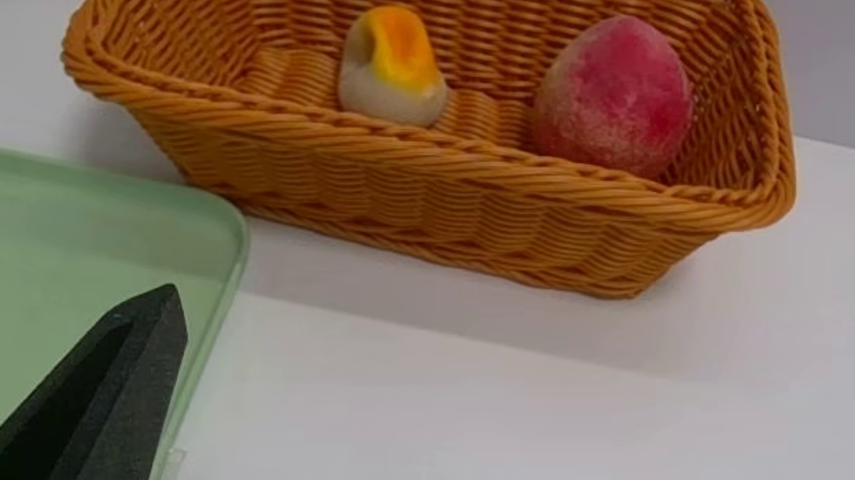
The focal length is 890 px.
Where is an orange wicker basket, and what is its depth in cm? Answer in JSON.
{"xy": [220, 11], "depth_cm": 45.1}
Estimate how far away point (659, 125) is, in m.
0.402
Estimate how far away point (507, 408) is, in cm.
36.8
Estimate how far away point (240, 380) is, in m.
0.357
